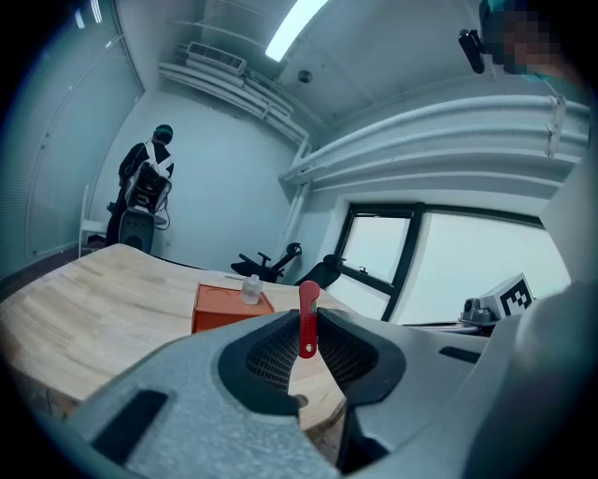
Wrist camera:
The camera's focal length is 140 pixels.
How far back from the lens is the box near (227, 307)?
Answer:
about 0.36m
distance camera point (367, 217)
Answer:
about 1.70m
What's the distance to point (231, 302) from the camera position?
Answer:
about 0.39m
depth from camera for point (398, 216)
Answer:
about 1.33m
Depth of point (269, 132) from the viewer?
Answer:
about 2.14m
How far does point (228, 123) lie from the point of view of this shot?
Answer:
about 1.76m
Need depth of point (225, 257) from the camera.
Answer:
about 2.12m
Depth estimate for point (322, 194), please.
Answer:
about 2.09m
